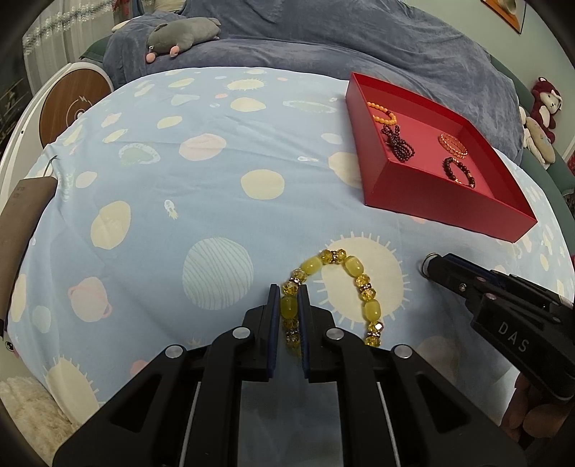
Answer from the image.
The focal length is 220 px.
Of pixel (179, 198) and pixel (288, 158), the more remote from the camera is pixel (288, 158).
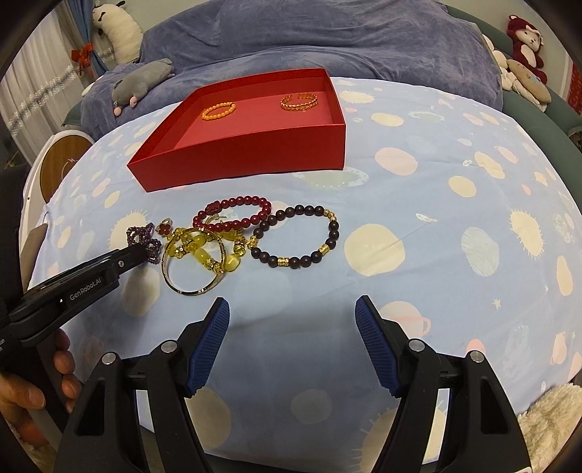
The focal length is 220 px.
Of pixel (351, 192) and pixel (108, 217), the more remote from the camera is pixel (108, 217).
